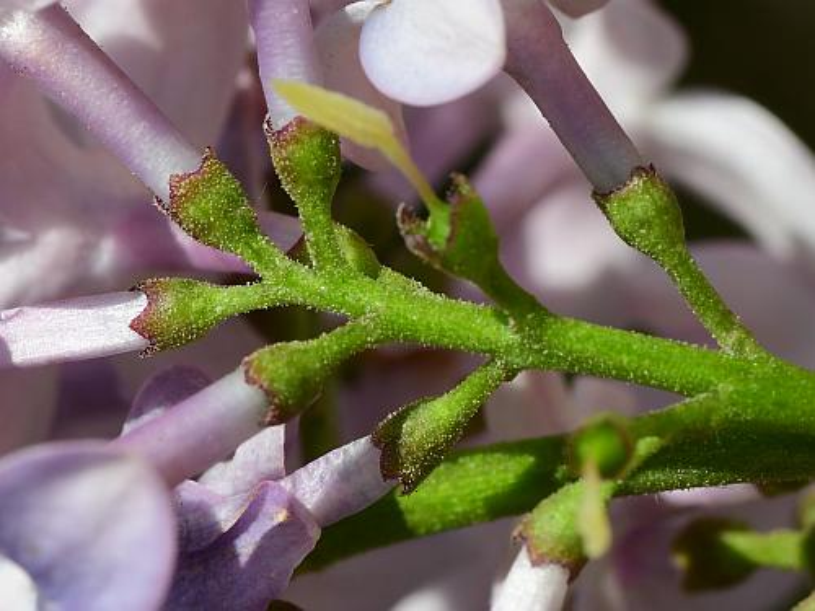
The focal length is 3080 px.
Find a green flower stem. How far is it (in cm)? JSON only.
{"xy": [509, 339], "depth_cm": 7.2}
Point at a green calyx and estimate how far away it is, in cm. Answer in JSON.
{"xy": [670, 251], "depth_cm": 7.4}
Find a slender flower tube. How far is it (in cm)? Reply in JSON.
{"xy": [199, 429], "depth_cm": 7.1}
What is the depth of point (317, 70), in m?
0.075
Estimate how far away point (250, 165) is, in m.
0.096
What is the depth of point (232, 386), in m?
0.072
